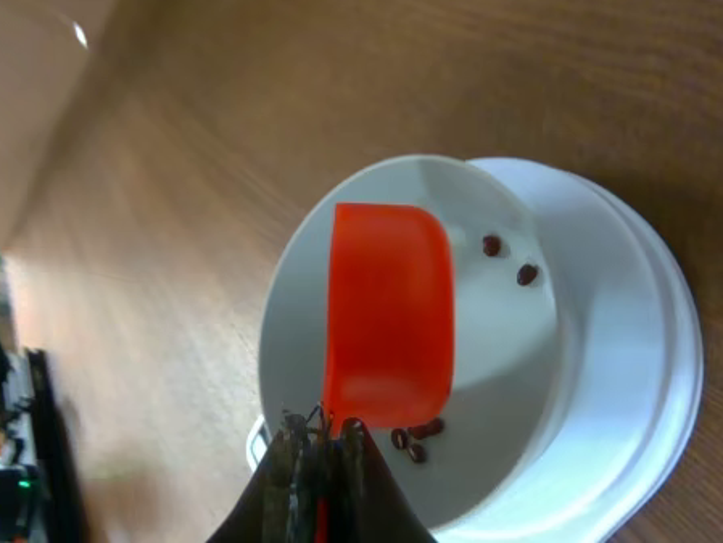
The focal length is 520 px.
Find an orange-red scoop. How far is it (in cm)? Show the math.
Pixel: (392, 279)
Opposite edges: (385, 425), (397, 205)
Size in pixels = sqrt((397 - 385)^2 + (425 - 205)^2) = 220 px
Real size ≈ 4.9 cm
Distance from the camera = focal length * real size / size in pixels = 520 * 4.9 / 220 = 11.6 cm
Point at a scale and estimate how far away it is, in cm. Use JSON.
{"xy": [553, 489], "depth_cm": 16.6}
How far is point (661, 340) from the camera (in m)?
0.156
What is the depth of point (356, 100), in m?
0.339
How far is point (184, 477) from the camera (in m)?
0.367
